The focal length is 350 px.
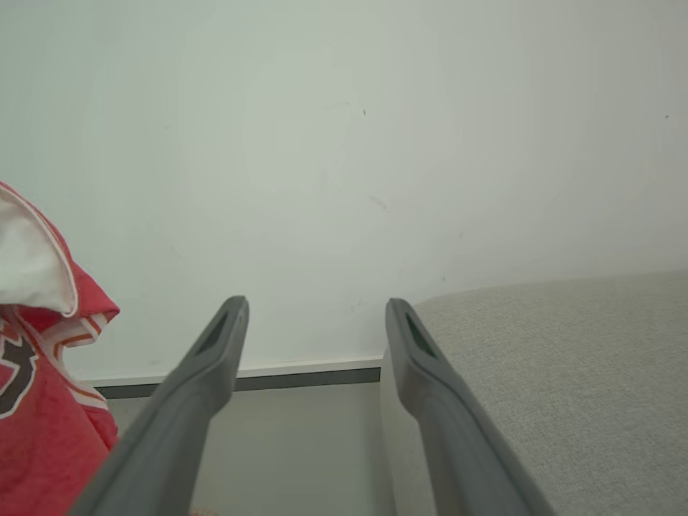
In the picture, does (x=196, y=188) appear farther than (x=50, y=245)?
Yes

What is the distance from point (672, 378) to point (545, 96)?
1.751ft

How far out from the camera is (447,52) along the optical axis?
24.34 inches

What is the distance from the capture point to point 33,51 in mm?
584

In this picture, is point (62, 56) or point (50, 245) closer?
point (50, 245)

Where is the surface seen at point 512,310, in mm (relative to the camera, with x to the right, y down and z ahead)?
(201, 64, 425)

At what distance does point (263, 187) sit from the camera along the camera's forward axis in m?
0.680

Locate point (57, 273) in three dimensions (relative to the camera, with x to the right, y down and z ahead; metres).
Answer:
(-0.176, 0.009, 0.200)

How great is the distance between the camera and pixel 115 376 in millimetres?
809

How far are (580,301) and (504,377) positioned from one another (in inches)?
6.52

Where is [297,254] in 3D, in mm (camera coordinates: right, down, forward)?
(-100, -8, 727)

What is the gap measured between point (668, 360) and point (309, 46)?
2.090 feet

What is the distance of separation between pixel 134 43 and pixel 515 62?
0.652 m

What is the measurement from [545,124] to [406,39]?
29.2 centimetres

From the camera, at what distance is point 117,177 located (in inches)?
26.02

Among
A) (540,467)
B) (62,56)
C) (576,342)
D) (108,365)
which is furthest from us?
(108,365)

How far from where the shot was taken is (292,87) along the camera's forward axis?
62.6 cm

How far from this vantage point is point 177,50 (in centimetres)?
59.8

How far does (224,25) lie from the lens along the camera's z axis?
590 millimetres

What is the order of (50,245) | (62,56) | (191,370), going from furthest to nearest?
(62,56) → (50,245) → (191,370)

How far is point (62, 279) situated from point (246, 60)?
0.536 meters

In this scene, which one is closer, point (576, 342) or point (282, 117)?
point (576, 342)

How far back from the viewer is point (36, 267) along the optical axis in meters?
0.188
